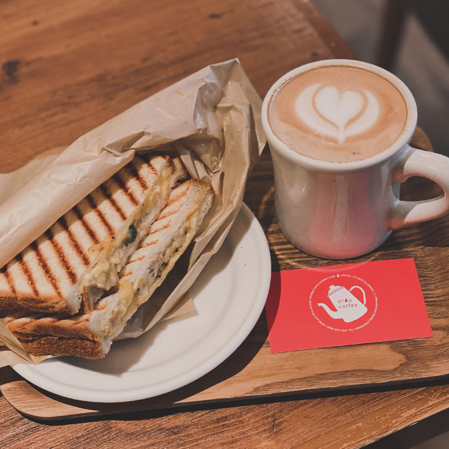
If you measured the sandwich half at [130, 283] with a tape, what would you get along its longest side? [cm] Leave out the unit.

13

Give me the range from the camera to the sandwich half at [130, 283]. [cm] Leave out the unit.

40

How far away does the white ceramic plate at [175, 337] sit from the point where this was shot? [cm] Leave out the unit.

40

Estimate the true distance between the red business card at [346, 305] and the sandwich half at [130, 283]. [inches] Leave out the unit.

5

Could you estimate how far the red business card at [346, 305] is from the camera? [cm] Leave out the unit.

41

